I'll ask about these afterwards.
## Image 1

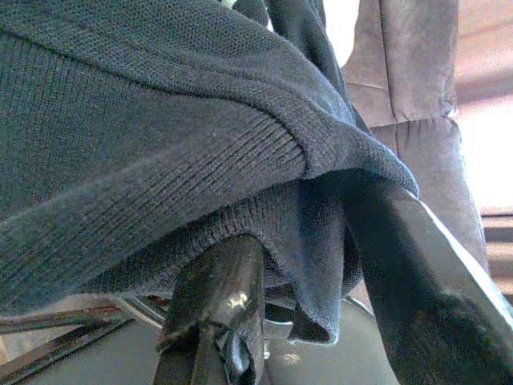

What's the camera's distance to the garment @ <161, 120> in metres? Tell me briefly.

Estimated at 0.074 m.

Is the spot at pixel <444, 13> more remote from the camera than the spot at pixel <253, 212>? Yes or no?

yes

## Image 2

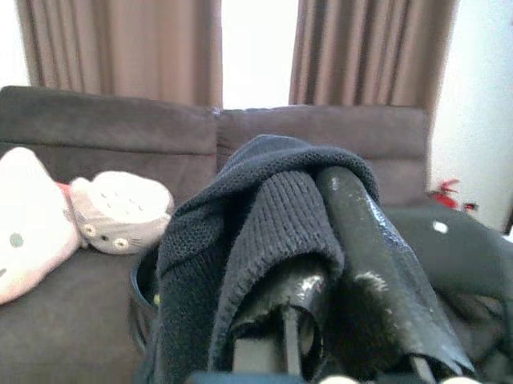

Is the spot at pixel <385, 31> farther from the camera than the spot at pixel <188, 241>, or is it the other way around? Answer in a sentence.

My answer is the spot at pixel <385, 31>.

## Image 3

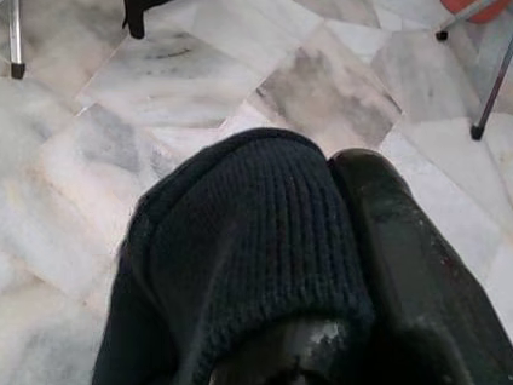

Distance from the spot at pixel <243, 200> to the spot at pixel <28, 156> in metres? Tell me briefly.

Looks like 0.947 m.

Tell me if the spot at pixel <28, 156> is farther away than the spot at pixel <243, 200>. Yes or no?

yes

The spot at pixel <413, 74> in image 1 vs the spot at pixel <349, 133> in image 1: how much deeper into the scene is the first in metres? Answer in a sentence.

The spot at pixel <413, 74> in image 1 is farther by 0.801 m.

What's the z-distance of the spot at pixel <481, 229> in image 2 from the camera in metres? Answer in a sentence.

I'd say 0.700 m.

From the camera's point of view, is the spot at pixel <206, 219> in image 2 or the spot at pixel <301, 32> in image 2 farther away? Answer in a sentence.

That's the spot at pixel <301, 32> in image 2.

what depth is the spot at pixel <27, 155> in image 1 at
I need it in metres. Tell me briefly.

0.081 m from the camera.

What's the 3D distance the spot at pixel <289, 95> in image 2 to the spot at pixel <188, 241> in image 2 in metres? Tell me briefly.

1.398 m

